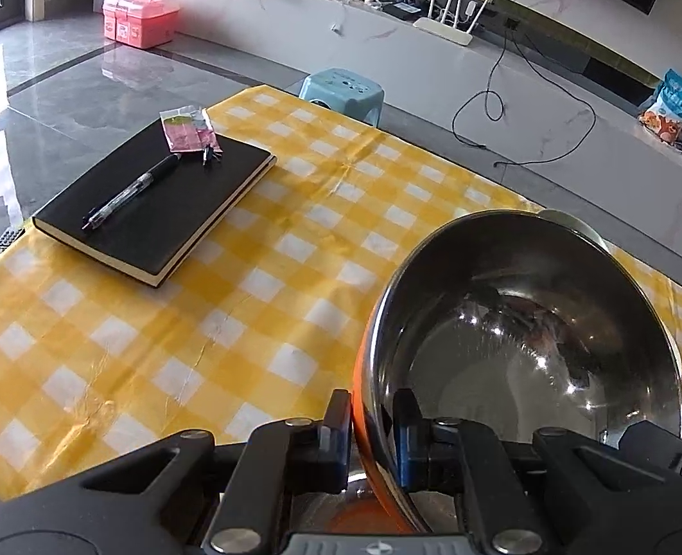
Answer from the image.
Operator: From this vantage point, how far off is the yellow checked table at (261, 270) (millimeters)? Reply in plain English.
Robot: From where the picture was taken, the yellow checked table at (261, 270) is about 385 millimeters away.
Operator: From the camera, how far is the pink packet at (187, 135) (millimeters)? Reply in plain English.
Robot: From the lens, the pink packet at (187, 135) is about 447 millimeters away.
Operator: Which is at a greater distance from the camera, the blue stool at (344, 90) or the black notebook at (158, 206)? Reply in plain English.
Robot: As for the blue stool at (344, 90) and the black notebook at (158, 206), the farther away is the blue stool.
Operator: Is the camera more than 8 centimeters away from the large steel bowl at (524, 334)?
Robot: Yep
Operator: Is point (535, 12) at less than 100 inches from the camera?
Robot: Yep
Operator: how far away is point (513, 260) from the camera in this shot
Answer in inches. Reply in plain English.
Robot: From the viewpoint of this photo, point (513, 260) is 6.7 inches away.
